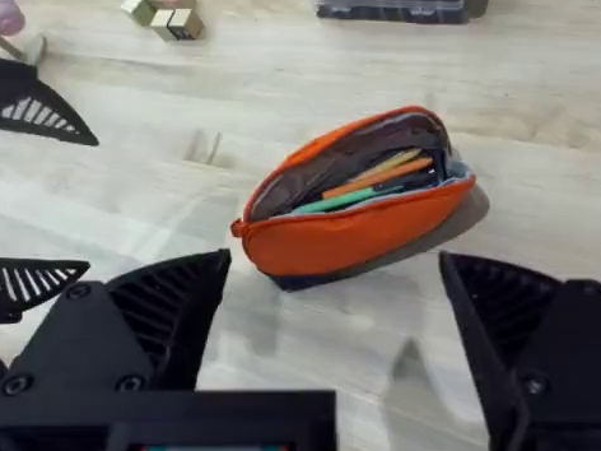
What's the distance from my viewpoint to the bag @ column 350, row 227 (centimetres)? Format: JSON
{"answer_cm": 40.9}
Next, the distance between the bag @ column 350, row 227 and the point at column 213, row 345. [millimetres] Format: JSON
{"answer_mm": 210}
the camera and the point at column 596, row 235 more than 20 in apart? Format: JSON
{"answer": false}
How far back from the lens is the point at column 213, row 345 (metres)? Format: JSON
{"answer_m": 0.506}
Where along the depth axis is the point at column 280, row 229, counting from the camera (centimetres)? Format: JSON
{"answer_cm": 43.3}
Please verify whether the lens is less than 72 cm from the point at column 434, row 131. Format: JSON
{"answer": true}
